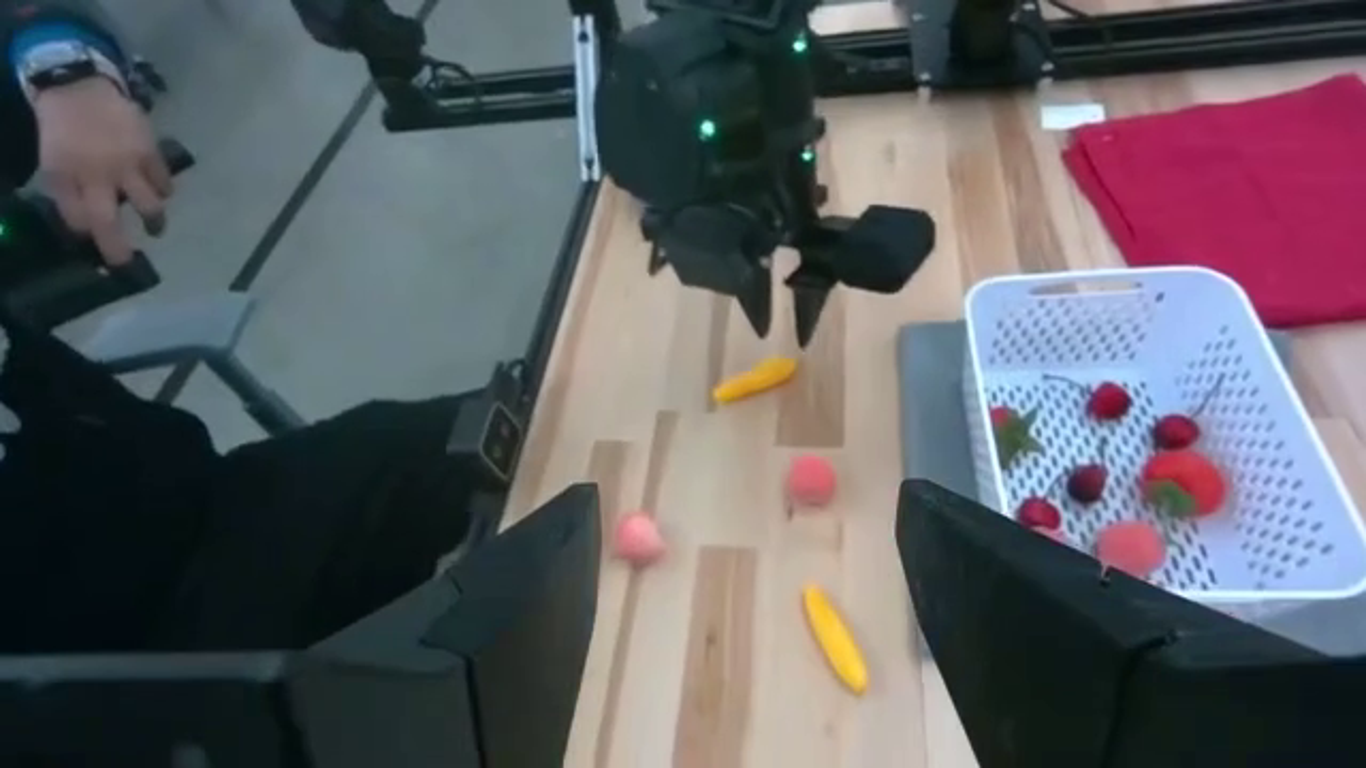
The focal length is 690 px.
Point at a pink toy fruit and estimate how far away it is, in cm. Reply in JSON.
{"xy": [637, 545], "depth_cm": 42.8}
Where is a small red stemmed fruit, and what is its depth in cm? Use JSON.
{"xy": [1174, 427], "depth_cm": 41.1}
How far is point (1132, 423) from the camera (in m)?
0.436
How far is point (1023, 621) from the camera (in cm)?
7.3
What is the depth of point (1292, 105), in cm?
57.0
